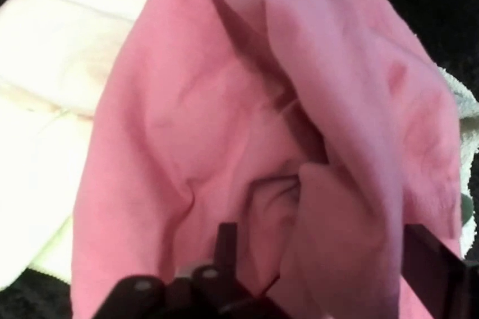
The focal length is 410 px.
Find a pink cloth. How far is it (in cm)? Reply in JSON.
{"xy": [277, 118], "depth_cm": 17.8}
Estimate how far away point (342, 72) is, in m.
0.15
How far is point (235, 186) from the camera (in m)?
0.18
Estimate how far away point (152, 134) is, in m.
0.19
